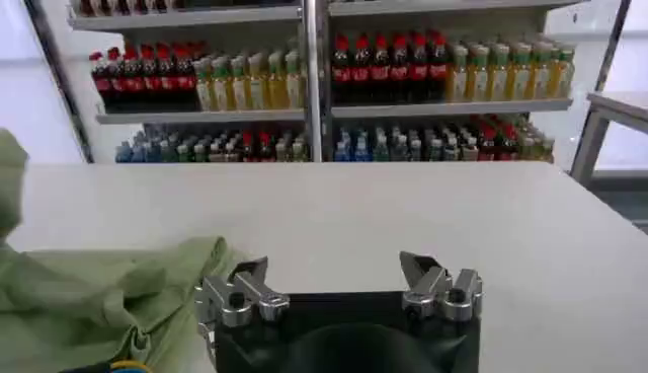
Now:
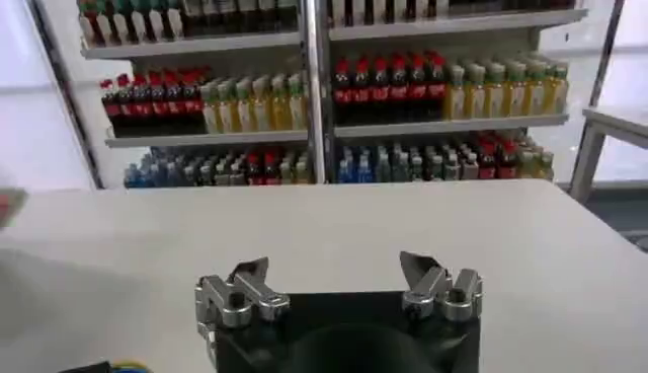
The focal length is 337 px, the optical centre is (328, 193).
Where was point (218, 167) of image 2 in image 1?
[212, 146]
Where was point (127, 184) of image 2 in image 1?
[118, 161]
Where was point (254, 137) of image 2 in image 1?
[250, 115]
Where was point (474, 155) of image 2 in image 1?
[474, 139]
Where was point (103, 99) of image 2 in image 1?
[93, 73]
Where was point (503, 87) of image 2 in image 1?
[507, 70]
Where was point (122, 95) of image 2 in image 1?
[112, 69]
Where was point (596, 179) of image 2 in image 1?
[598, 168]
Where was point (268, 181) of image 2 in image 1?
[264, 160]
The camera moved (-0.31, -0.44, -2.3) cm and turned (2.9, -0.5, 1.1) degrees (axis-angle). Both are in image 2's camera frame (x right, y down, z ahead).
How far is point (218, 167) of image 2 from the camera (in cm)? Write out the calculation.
In image 1: (212, 146)
Lens distortion: small
With the camera's turn undone = (212, 146) rotated by (-2.9, 0.5, -1.1) degrees = (215, 166)
Shift in x = 215 − 218 = -3 px, too small to triangulate
Estimated depth ≈ 145.8 cm
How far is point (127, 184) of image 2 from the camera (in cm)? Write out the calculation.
In image 1: (118, 161)
Lens distortion: small
With the camera's turn undone = (118, 161) rotated by (-2.9, 0.5, -1.1) degrees = (122, 182)
Shift in x = 122 − 127 = -5 px, too small to triangulate
Estimated depth ≈ 149.8 cm
